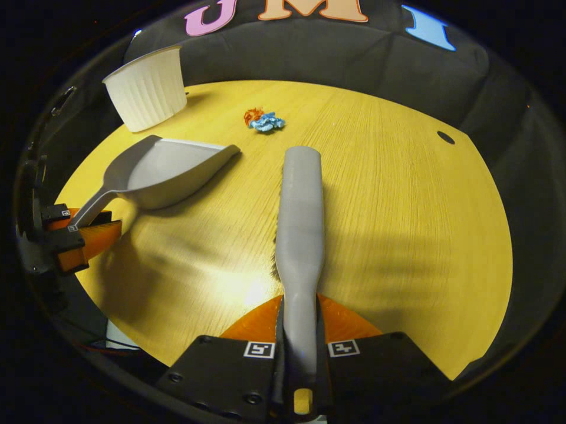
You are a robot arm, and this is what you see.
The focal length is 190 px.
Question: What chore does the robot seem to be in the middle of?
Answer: Sweeping up small debris

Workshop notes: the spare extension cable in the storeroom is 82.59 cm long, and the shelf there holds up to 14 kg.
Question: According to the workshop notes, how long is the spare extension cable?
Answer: The spare extension cable is 82.59 cm long.

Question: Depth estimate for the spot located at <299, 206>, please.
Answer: 0.127m.

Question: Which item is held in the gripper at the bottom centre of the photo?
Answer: A grey hand brush

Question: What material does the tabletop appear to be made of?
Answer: Wood or wood-look laminate

